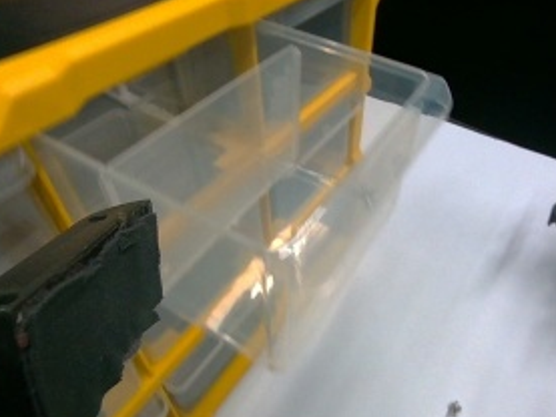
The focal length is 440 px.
What is the distance between the camera and pixel (496, 99), in inches?
50.9
Give the depth of pixel (494, 175) relative to the camera. (Unit: inches)
22.4
If you measured straight from pixel (494, 175) to pixel (65, 71) with a ruler, what would you get, in inches?
22.0
Which is nearer in depth, pixel (342, 363) or pixel (65, 71)?
pixel (65, 71)
delta depth pixel (478, 247) vs pixel (474, 381), in inches?
4.2
Pixel (99, 83) is how far from pixel (496, 99), in inches?
54.8
